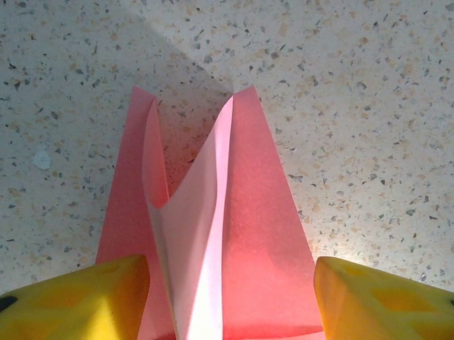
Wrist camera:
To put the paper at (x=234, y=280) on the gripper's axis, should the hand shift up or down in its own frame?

down

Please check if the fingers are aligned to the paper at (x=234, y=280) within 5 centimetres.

yes

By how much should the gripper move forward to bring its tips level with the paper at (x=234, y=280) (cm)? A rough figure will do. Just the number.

2

